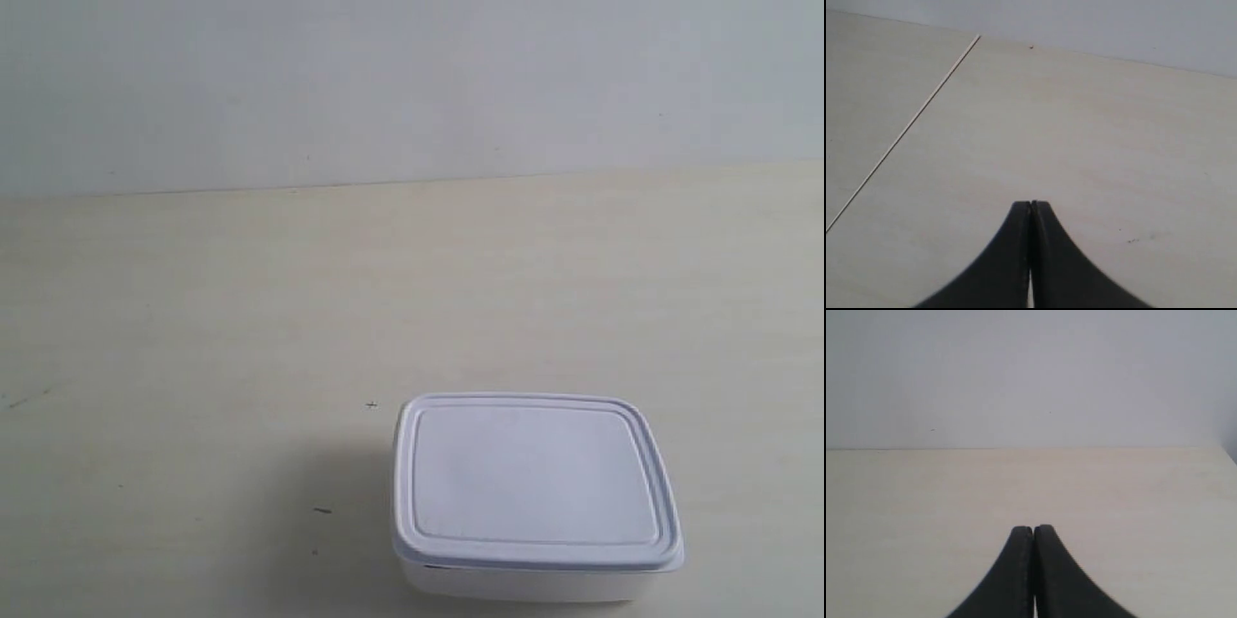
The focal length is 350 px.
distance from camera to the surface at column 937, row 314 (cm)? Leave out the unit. 50.2
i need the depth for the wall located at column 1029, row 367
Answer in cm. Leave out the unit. 56.2
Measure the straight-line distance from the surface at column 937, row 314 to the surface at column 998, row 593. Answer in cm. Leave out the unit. 50.4
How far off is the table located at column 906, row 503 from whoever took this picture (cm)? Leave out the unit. 56.1
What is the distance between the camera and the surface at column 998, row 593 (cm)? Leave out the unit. 7.8
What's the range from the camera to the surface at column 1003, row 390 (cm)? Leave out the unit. 59.0
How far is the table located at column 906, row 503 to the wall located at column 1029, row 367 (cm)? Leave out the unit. 29.2
